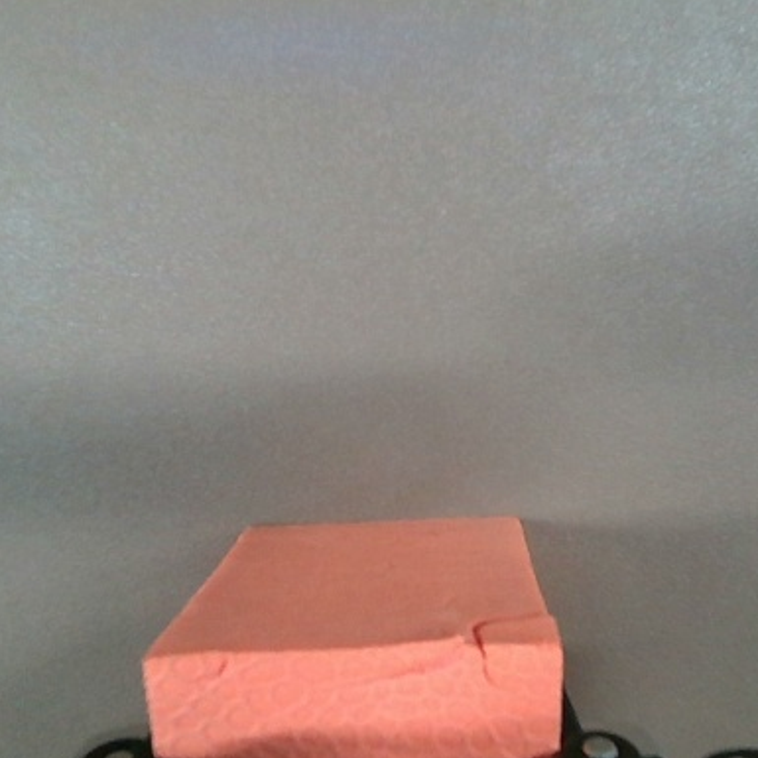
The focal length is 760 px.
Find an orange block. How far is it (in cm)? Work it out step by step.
Pixel: (353, 692)
Endpoints: (146, 691), (560, 691)
Size in pixels = 560 - 146 = 414 px
Real size ~ 5.7 cm
Distance from the camera = focal length * real size / size in pixels = 760 * 5.7 / 414 = 10.5 cm
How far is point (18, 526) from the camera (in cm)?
16.8
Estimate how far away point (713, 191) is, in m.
0.15
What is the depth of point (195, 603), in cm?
12.3
